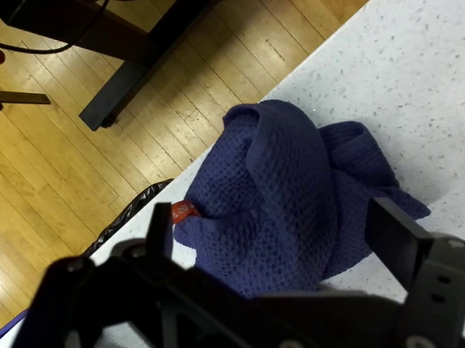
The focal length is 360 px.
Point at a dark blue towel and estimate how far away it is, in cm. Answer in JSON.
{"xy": [289, 178], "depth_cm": 19.7}
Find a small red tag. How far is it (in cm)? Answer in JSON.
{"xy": [184, 209], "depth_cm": 24.3}
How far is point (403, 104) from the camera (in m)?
0.25
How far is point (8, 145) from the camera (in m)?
1.34
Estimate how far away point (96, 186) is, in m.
1.27
